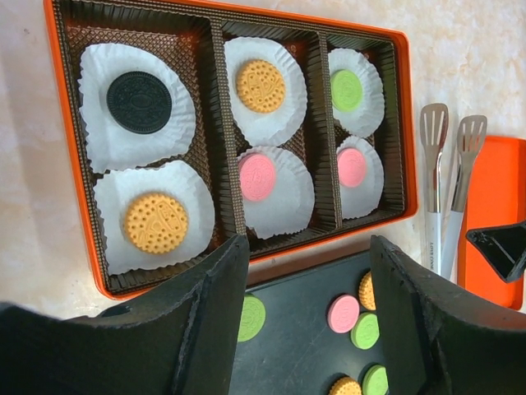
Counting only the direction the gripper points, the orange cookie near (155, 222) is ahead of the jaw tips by 8.5 cm.
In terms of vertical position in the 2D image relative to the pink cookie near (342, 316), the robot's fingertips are further up.
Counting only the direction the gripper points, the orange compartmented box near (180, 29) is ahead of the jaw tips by 20.1 cm.
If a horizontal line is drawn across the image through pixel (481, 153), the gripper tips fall below it.
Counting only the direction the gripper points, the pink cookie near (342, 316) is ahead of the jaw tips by 8.1 cm.
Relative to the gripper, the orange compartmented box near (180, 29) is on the left.
